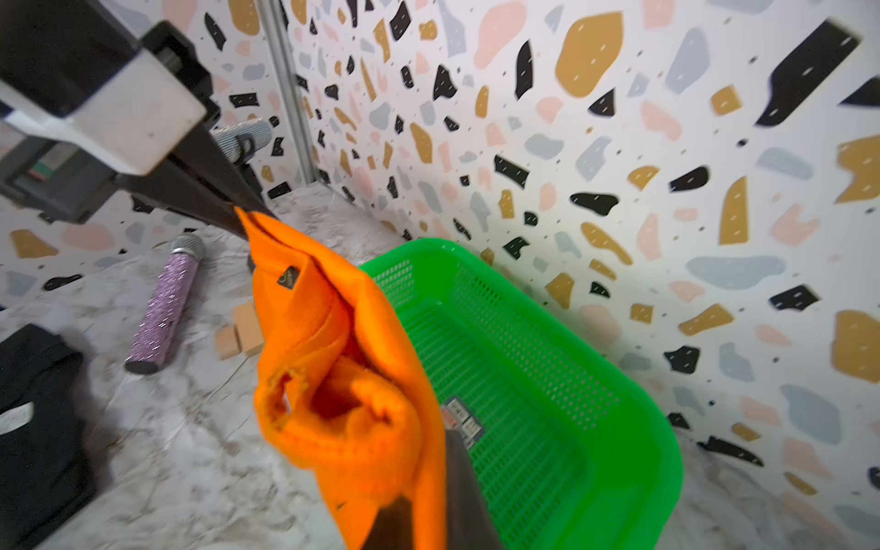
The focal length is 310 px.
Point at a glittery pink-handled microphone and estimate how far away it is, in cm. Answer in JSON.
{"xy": [154, 337], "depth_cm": 40.3}
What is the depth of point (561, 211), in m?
0.375
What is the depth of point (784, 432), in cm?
31.1
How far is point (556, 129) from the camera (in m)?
0.334
